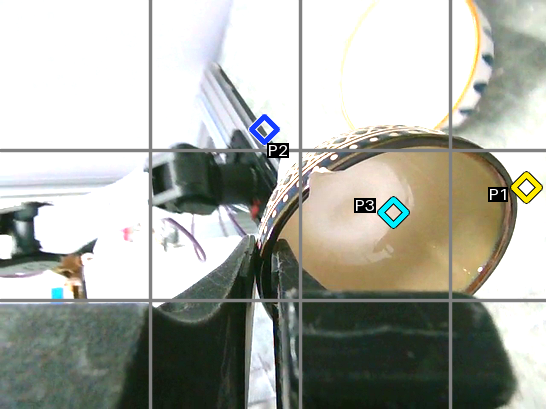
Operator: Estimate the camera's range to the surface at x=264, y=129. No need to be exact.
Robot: roughly 491 millimetres
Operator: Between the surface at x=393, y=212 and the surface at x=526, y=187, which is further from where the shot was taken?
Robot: the surface at x=526, y=187
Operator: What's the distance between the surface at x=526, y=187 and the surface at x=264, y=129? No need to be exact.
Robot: roughly 343 millimetres
